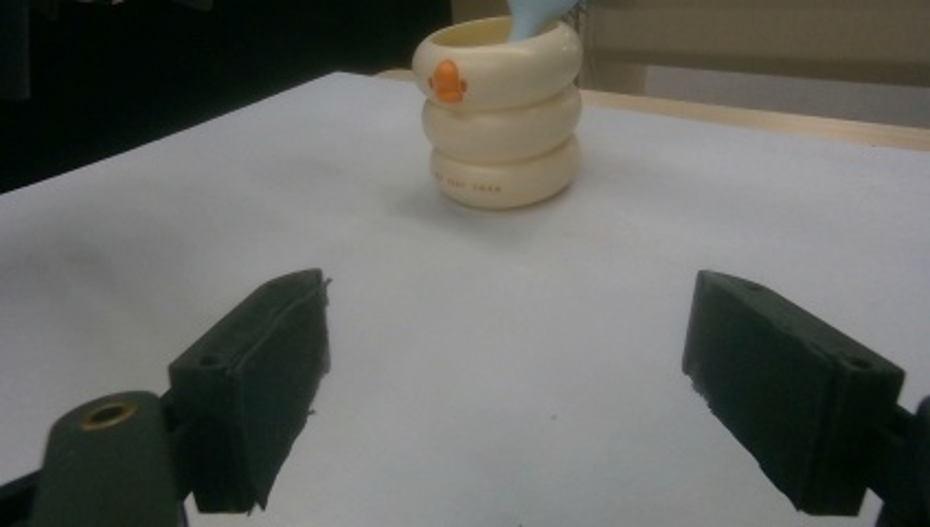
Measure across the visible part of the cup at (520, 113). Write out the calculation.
Physical size ≈ 9.4 cm
Edge pixels: (424, 113), (577, 113)
Size in the image = 577 - 424 = 153 px
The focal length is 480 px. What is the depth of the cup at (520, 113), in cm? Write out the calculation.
Depth = focal length · physical size / size in the image = 480 · 9.4 / 153 = 29.5 cm
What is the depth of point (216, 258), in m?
0.306
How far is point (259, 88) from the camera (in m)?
0.752
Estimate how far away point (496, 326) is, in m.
0.229
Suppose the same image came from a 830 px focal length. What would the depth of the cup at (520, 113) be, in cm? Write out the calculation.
Depth = focal length · physical size / size in the image = 830 · 9.4 / 153 = 51.0 cm
